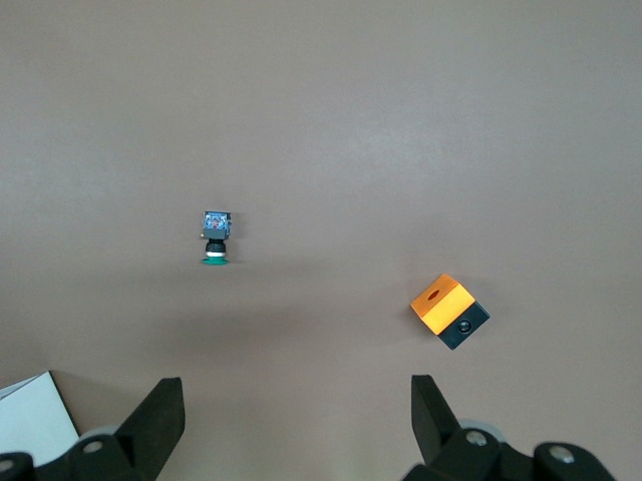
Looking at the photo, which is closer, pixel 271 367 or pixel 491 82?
pixel 491 82

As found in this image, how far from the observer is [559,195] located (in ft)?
1.899

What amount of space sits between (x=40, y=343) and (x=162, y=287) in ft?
0.730

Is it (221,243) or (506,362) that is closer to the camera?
(221,243)

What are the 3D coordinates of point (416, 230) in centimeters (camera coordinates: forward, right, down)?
(58.8, 14.2, -1.7)

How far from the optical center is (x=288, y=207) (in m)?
0.587

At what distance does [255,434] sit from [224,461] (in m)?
0.073

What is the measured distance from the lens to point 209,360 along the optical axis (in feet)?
2.027

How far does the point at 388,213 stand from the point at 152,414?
1.628 feet

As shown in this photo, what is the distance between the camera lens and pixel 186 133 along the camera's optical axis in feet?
1.890

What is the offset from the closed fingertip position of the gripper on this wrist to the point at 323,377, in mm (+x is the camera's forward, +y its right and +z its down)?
(456, 11, 157)

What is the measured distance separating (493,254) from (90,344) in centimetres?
64.9

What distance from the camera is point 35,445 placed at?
554mm

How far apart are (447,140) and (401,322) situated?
28.4 centimetres

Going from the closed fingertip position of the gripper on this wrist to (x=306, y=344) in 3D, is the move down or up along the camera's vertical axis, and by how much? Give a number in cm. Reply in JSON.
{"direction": "down", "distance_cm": 10.2}

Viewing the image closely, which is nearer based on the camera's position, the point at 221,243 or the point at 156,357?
the point at 221,243

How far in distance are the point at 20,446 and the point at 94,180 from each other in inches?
15.20

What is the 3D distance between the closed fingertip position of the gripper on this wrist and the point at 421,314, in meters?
0.407

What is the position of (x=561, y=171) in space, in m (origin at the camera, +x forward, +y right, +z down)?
(0.575, 0.355, -0.105)

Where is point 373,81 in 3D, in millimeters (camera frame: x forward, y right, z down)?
(563, 73, -234)

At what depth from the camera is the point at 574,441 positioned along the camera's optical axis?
2.061ft

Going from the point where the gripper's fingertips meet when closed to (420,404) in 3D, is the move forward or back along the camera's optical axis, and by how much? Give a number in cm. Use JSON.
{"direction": "back", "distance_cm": 2.5}

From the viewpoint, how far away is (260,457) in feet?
2.099

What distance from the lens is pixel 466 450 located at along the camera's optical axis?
0.332ft

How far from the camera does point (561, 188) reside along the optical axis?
0.578m
